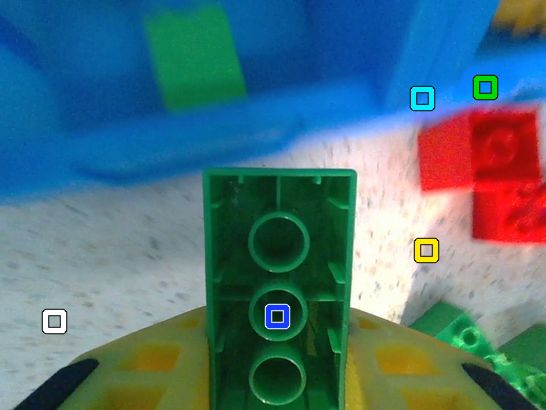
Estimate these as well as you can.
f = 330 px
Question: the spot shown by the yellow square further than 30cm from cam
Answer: nope

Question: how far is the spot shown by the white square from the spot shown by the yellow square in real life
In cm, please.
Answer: roughly 18.5cm

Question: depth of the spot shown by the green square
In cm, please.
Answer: roughly 11.6cm

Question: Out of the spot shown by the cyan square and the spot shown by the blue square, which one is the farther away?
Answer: the spot shown by the cyan square

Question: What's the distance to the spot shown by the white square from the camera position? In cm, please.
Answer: roughly 15.3cm

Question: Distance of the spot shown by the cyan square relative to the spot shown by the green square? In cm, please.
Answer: roughly 2.8cm

